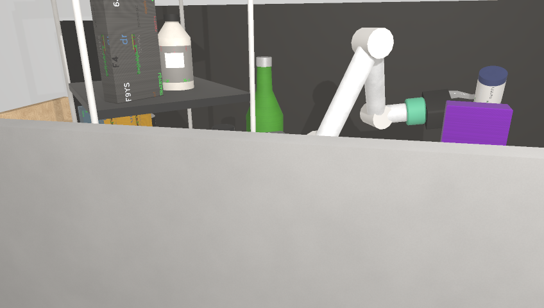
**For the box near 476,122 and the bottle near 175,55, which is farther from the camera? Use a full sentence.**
Comparing how far the box near 476,122 and the bottle near 175,55 are from the camera, the farther is the bottle.

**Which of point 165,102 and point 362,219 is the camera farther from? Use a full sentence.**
Between point 165,102 and point 362,219, the one lying at greater depth is point 165,102.

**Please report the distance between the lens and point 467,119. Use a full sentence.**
From where the picture was taken, point 467,119 is about 41.6 centimetres away.

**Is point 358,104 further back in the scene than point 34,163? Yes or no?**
yes

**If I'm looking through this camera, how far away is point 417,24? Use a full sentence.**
From where the picture was taken, point 417,24 is about 112.0 centimetres away.

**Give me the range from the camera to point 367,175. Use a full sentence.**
The estimated depth of point 367,175 from the camera is 21.6 centimetres.

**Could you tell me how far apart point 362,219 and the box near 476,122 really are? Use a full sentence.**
In the real scene, point 362,219 and the box near 476,122 are separated by 26.4 centimetres, point to point.

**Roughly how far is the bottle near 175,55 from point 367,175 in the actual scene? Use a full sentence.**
A string stretched from the bottle near 175,55 to point 367,175 would measure 58.9 centimetres.

